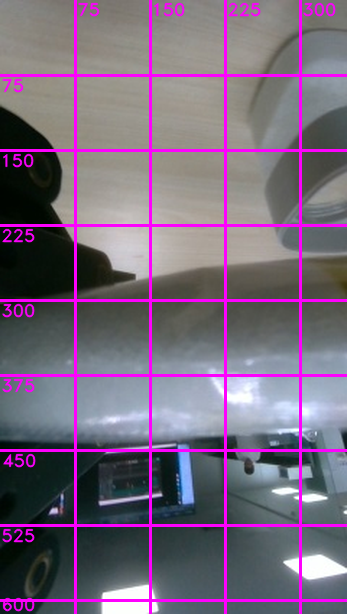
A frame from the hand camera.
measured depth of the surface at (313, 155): 15.0 centimeters
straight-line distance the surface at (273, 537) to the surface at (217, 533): 42.6 centimeters
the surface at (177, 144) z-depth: 24.2 centimeters
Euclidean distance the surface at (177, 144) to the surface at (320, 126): 12.2 centimeters
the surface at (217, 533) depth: 244.2 centimeters
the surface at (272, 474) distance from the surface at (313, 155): 313.5 centimeters
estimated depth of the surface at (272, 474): 275.4 centimeters
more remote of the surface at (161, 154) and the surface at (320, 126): the surface at (161, 154)
